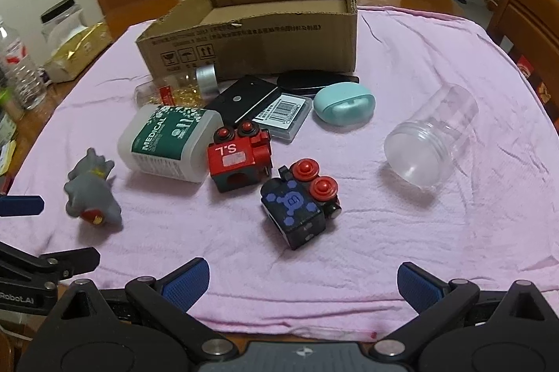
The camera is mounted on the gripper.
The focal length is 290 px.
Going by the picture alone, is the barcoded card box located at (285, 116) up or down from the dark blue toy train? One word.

up

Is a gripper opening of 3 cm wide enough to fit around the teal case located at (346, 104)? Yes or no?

no

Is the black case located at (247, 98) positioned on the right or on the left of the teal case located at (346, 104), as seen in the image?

left

